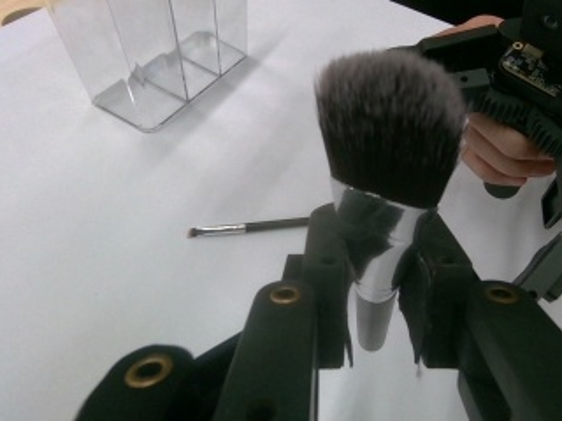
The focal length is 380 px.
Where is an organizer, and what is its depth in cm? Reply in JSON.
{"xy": [151, 57], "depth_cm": 24.3}
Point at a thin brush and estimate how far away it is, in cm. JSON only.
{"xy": [250, 228], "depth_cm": 24.7}
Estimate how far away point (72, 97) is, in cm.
28.4
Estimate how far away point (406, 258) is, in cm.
8.6
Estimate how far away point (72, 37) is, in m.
0.234
